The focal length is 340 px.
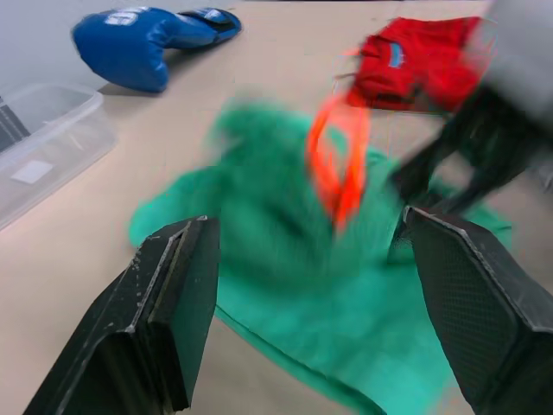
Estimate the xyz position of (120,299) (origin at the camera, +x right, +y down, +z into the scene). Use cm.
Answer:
(-2.8, 1.6, 6.0)

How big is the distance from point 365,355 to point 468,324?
0.432 ft

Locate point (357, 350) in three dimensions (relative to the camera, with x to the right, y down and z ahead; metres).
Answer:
(0.045, 0.080, 0.190)

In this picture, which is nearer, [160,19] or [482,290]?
[482,290]

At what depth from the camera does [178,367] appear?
61 mm

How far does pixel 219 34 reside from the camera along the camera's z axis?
1.824 feet

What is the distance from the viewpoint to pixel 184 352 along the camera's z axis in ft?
0.208

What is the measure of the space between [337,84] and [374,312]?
331 mm

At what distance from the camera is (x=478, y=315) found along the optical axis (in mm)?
65

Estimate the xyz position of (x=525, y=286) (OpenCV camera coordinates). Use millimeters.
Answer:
(45, 14, 60)

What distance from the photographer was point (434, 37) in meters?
0.453

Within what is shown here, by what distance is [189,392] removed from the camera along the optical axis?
6.7 centimetres

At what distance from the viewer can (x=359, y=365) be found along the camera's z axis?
183 mm

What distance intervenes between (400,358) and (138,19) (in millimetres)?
468

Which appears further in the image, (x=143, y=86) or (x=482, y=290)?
(x=143, y=86)

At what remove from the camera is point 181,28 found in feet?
1.551

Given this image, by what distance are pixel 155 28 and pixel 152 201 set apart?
0.257 metres

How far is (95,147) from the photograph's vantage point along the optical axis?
14.97 inches

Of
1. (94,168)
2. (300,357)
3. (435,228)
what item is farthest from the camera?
(94,168)

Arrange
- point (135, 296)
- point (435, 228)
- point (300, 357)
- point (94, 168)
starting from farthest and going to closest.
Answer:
point (94, 168) → point (300, 357) → point (435, 228) → point (135, 296)

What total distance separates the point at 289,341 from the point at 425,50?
1.347 feet
